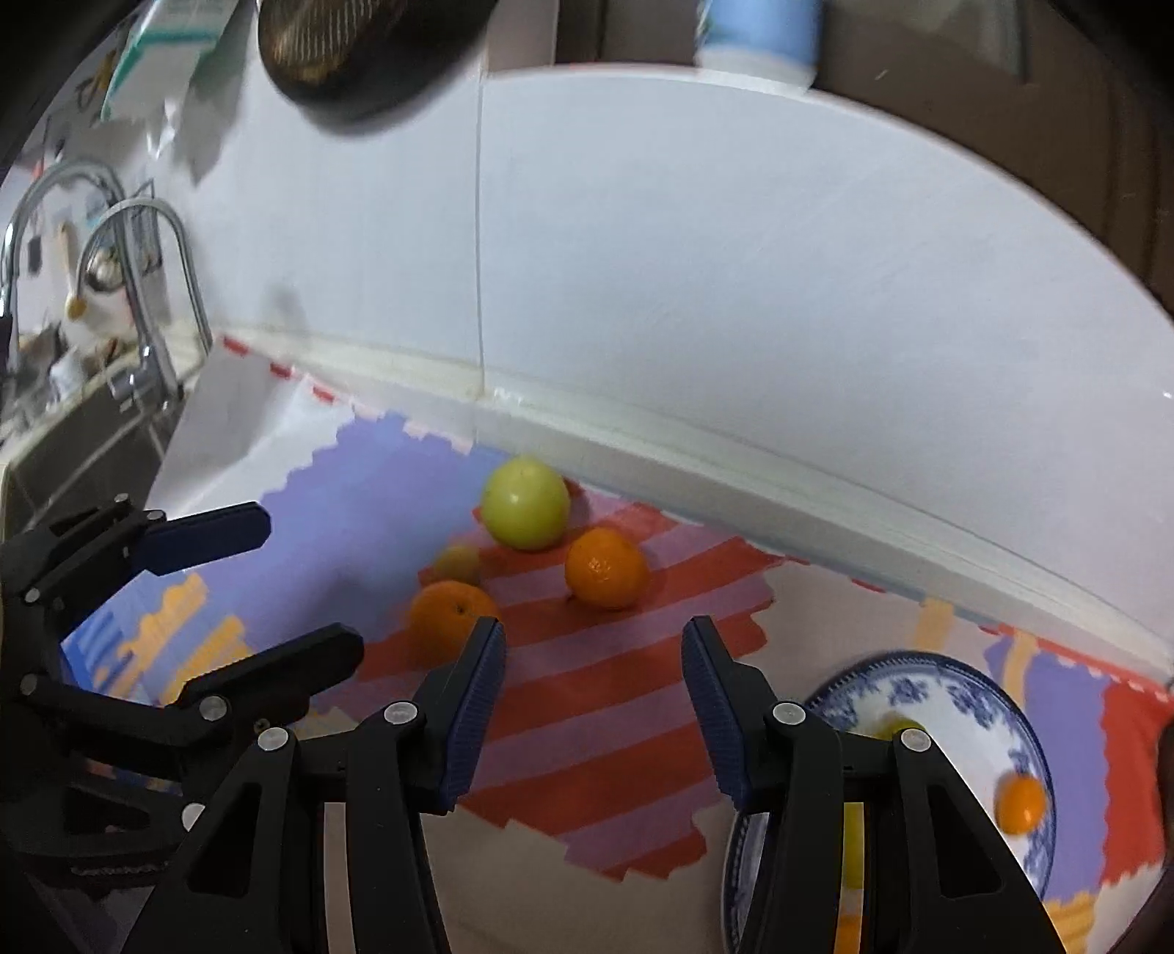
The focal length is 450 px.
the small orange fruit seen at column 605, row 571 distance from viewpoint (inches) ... 8
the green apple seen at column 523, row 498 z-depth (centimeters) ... 22
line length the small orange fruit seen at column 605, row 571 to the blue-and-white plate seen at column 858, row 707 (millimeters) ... 141
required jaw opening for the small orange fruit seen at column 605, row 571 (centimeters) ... 4
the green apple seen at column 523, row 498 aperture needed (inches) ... 2
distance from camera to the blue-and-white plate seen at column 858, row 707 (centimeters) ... 17
